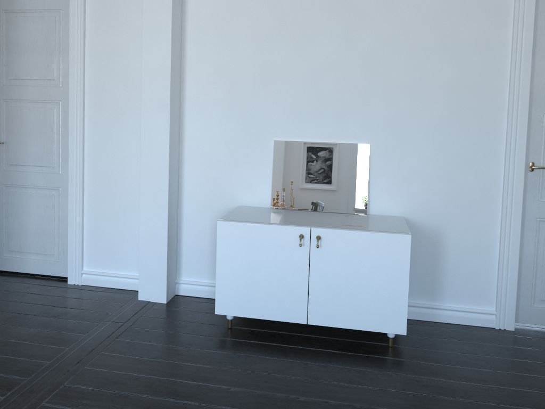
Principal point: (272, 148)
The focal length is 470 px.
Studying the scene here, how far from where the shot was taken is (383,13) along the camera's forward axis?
10.8 feet

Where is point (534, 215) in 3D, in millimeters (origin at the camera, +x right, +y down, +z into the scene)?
(1801, 464, 3227)

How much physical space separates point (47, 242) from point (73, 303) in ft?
2.43

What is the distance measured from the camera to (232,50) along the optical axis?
3.50 meters

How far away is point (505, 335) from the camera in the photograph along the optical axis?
313 centimetres

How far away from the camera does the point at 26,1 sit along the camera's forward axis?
3.85 meters

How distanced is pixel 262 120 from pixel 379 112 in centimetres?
85

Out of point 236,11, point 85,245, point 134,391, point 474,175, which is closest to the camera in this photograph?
point 134,391

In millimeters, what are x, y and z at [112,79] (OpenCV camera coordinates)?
(-1264, -547, 3691)

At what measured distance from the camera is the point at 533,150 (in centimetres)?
321

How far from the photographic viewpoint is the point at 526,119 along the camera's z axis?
3128 millimetres

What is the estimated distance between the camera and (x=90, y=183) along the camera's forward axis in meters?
3.77

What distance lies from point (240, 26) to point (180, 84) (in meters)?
0.63

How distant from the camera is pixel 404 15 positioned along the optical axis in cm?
326

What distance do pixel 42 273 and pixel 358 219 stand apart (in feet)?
18.7

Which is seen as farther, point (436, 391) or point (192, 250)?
point (192, 250)

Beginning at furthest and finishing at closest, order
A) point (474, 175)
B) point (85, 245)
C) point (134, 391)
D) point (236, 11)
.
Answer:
point (85, 245) > point (236, 11) > point (474, 175) > point (134, 391)

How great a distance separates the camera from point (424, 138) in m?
3.28

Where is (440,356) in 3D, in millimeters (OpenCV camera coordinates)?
(1016, 1250, 2825)

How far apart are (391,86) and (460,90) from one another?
456 mm

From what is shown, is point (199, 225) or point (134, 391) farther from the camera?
point (199, 225)

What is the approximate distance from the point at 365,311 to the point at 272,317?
587mm

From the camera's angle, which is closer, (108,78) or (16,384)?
(16,384)
